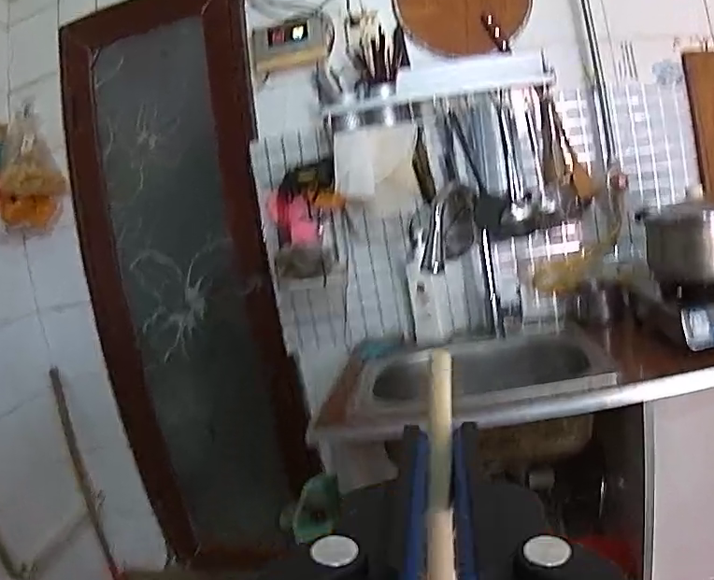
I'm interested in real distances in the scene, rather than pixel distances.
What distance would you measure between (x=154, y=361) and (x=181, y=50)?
3.081 ft

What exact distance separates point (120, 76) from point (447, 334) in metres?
1.245

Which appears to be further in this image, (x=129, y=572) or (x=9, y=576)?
(x=129, y=572)

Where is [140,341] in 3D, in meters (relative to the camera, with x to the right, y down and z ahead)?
(-0.682, 0.158, 1.718)

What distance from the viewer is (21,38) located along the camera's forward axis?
159.5 centimetres

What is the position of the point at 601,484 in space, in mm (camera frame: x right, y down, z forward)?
(564, 462, 1214)

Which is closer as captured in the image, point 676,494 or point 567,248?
point 676,494

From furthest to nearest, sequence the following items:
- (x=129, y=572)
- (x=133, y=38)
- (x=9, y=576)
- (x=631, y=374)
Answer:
1. (x=129, y=572)
2. (x=133, y=38)
3. (x=9, y=576)
4. (x=631, y=374)

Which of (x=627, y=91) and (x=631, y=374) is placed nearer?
(x=631, y=374)

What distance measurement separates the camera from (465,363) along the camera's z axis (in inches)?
49.29

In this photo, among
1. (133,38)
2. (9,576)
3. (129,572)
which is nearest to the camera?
(9,576)

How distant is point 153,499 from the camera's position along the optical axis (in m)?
1.808

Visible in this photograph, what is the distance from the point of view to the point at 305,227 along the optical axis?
151.2cm

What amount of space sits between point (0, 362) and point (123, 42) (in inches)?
40.83

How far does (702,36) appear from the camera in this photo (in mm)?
1294

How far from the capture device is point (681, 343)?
975 millimetres

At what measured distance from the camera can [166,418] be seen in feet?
5.758

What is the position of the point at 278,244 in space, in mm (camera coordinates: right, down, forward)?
(-218, -125, 1571)

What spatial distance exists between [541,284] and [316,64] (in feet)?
2.716

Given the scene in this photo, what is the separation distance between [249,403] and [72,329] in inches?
25.73

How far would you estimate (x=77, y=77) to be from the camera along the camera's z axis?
62.74 inches

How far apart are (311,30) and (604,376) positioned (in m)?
1.124

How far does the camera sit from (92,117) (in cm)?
161.0
